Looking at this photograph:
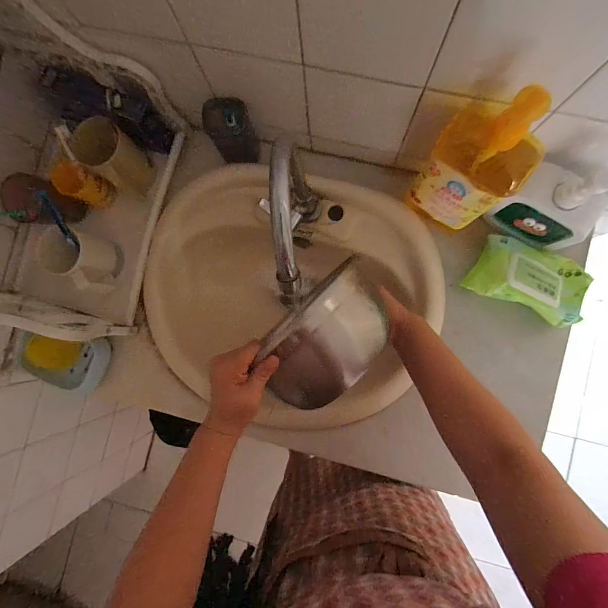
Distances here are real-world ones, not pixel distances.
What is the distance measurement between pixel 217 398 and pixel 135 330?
1.027 feet

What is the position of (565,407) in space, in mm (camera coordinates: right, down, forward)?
(916, 362, 1124)

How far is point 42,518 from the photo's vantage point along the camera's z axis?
0.80m

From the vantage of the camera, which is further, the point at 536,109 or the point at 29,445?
the point at 29,445

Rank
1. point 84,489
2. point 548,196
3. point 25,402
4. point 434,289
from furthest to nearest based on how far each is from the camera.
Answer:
point 84,489, point 25,402, point 434,289, point 548,196

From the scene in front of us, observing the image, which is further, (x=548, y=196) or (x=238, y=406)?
(x=548, y=196)

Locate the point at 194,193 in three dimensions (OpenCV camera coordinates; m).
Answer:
(-0.192, -0.195, 0.572)

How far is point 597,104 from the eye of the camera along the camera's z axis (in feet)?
1.42

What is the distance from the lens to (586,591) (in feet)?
0.67

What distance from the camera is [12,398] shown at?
0.64 meters

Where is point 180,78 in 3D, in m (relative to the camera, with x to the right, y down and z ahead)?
(-0.198, -0.363, 0.528)

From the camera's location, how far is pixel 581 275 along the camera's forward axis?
1.622 ft

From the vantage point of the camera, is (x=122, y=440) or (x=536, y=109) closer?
(x=536, y=109)

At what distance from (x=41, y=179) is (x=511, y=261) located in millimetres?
799

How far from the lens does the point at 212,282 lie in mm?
586

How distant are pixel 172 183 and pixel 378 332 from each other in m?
0.44

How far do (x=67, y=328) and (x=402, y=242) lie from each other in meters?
0.53

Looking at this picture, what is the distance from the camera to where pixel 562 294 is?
1.600ft

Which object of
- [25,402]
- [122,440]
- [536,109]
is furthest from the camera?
[122,440]

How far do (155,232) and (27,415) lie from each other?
0.50m

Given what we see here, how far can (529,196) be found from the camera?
0.46 meters

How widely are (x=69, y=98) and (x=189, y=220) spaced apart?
29.3 centimetres

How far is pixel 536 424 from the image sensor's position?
53.4 centimetres
